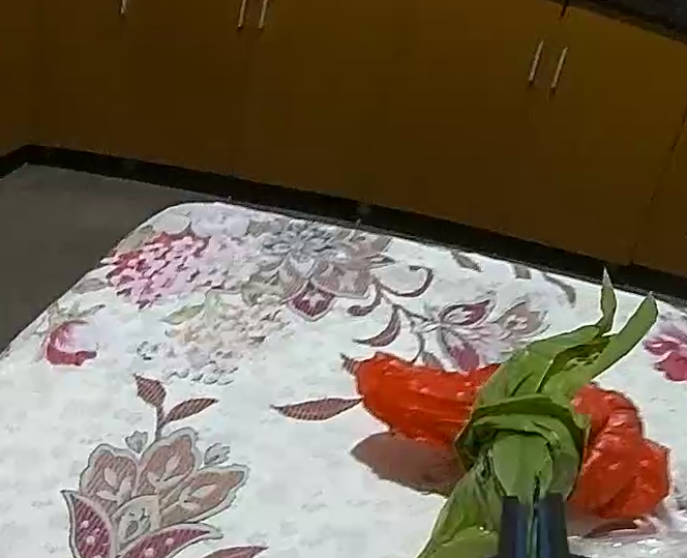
How far back from the lens is the spot at <105, 188>? -> The camera is 1.80 m from the spot at <105, 188>.
Give me the depth of the spot at <384, 54>. -> That's 1.54 m.
Based on this photo, what's the distance between the spot at <105, 188> and the spot at <442, 292>? -> Straight line: 1.63 m.
Looking at this photo, what's the depth of the spot at <658, 173>? -> Close to 1.49 m.
In terms of distance from the camera, does the spot at <613, 503> exceed the spot at <418, 215>? Answer yes or no. -> no
